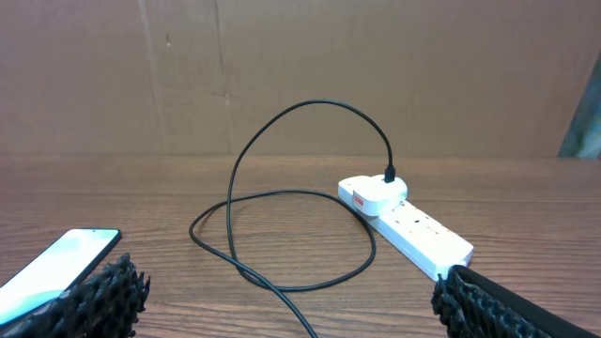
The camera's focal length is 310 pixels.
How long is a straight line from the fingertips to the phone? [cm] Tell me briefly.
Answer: Estimated at 37.5cm.
